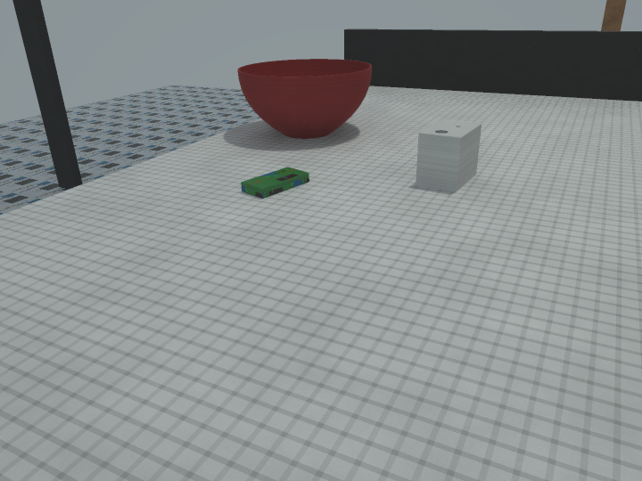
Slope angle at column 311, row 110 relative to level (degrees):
62
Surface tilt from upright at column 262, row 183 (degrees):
89
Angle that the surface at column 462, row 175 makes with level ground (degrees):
90
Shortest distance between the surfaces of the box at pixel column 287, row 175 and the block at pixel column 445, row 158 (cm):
10.8
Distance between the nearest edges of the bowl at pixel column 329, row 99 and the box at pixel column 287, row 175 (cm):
11.5
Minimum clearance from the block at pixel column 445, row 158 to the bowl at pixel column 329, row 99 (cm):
14.2
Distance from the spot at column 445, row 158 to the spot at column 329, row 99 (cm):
19.7
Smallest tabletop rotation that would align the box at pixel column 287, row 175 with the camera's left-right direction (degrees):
47
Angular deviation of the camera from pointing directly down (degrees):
65
